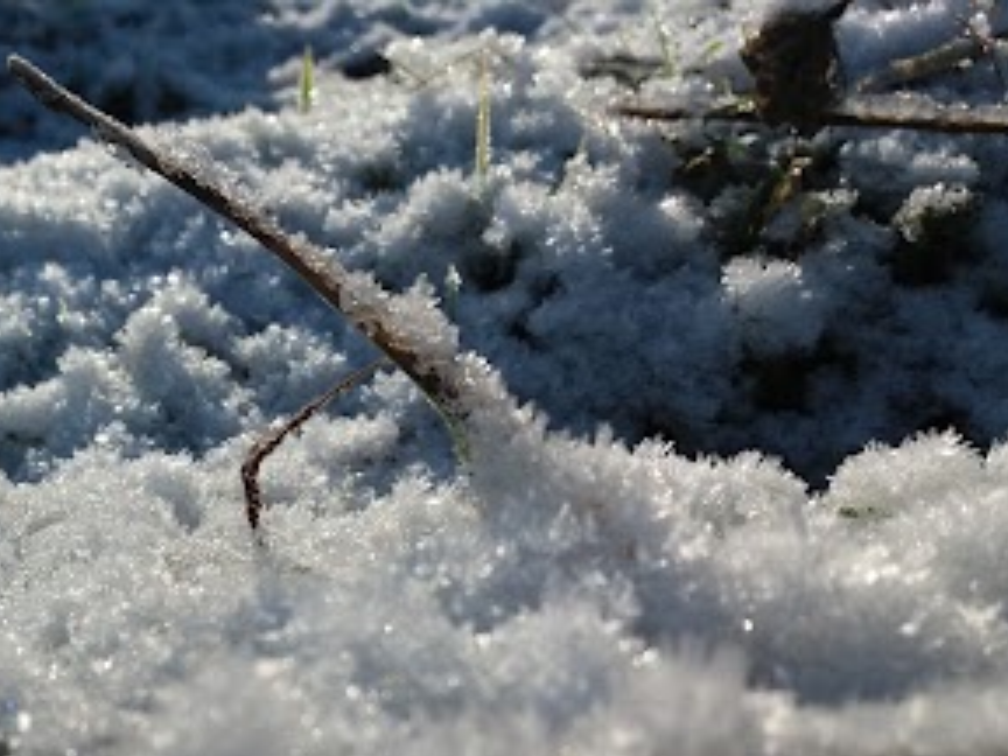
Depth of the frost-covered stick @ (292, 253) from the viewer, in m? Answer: 0.320
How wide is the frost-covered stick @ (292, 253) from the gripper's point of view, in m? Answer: 0.004
